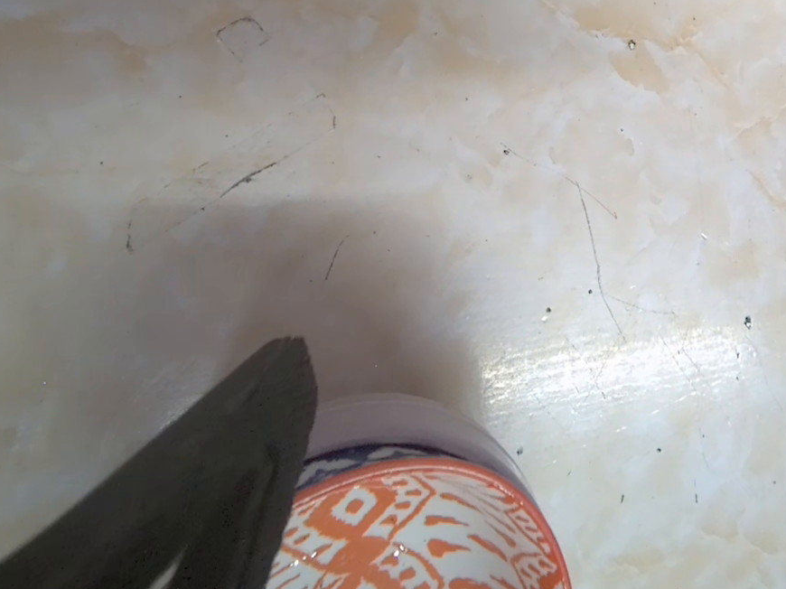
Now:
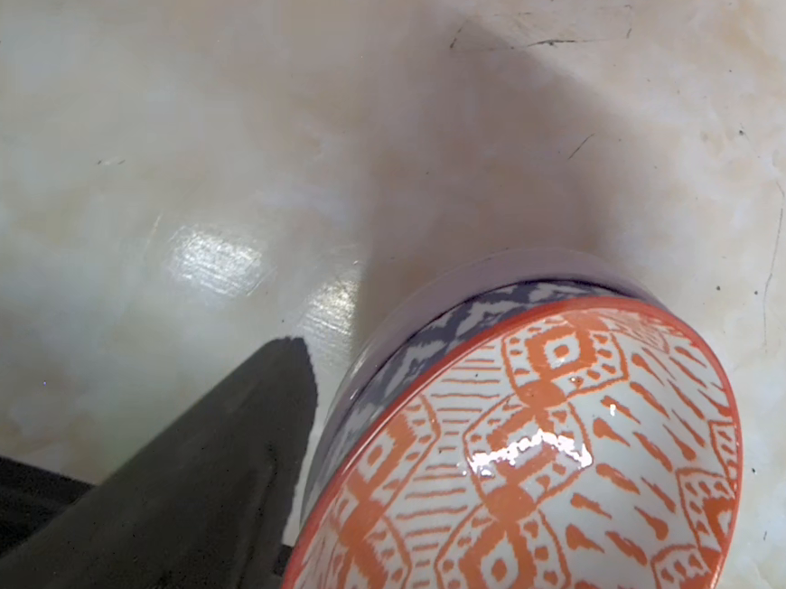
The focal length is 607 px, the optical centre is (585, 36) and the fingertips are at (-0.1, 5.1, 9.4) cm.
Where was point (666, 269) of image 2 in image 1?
[483, 325]
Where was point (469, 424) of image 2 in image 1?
out of view
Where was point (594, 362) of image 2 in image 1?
[396, 495]
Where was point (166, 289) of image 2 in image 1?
out of view
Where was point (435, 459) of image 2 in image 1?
out of view
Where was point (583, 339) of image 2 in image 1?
[369, 485]
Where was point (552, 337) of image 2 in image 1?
[334, 501]
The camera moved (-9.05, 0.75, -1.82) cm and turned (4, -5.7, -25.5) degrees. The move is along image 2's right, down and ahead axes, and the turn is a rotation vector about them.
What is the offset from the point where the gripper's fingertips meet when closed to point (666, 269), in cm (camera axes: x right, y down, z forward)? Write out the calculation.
Same point in image 1: (483, 325)
Lens distortion: small
With the camera's turn undone = (483, 325) rotated by (-4, 5.7, 25.5) degrees = (416, 310)
Parallax in x = 416 - 666 = -250 px
Pixels from centre = 416 - 585 = -169 px
Depth = (focal length * move right - pixels from centre * move ahead) / parallax = (607 * (-9.05) - (-169) * (-1.82)) / (-250) = (-5493.35 - 307.58) / (-250) = -5800.93 / (-250) = 23.2 cm
Right of the camera ~ 3.1 cm
Down from the camera ~ 8.3 cm
From the fingertips = (right, down, depth) - fingertips = (3.1, 8.3, 23.2) - (-0.1, 5.1, 9.4) = (3.2, 3.2, 13.8) cm
Between the fingers? no
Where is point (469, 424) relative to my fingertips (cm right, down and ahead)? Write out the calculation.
Same point in image 1: out of view, so can't triangulate
Depth ~ 18.3 cm
Right of the camera ~ -3.5 cm
Down from the camera ~ 10.9 cm
From the fingertips = (right, down, depth) - fingertips = (-3.5, 10.9, 18.3) - (-0.1, 5.1, 9.4) = (-3.4, 5.8, 8.9) cm
Between the fingers? no
